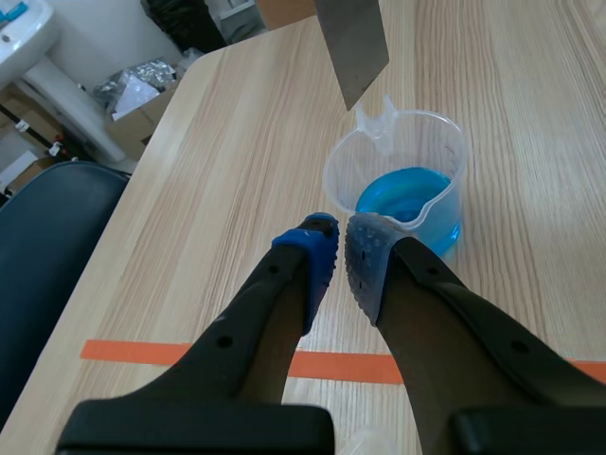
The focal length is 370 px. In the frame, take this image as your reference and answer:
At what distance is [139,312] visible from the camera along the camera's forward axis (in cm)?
37.7

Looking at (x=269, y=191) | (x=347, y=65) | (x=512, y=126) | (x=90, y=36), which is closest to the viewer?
(x=347, y=65)

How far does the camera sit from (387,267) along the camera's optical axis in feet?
0.32

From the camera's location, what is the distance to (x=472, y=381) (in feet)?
0.22

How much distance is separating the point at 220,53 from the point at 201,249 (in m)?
0.43

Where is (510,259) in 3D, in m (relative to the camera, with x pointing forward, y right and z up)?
(0.264, 0.146, -0.018)

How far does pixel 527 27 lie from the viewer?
0.39 meters

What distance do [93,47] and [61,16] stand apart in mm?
184

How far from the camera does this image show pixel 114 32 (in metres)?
2.03

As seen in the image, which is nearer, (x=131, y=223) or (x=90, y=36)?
(x=131, y=223)

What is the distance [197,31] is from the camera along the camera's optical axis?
2277 millimetres

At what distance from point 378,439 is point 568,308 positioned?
146 mm

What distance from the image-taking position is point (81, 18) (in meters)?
1.90

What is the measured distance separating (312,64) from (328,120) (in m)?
0.13

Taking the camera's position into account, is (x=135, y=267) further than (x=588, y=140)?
Yes

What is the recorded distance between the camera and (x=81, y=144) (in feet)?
6.80

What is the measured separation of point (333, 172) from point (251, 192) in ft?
0.55

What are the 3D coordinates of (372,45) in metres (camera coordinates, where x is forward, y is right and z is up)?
(0.197, 0.035, 0.101)

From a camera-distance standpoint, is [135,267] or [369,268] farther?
[135,267]

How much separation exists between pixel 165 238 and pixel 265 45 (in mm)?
370

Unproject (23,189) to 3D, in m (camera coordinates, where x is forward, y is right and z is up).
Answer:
(0.476, -0.366, 0.058)

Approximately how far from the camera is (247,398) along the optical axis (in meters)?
0.06

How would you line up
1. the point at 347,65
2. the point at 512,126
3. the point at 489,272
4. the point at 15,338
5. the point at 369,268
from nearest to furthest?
the point at 369,268, the point at 347,65, the point at 489,272, the point at 512,126, the point at 15,338
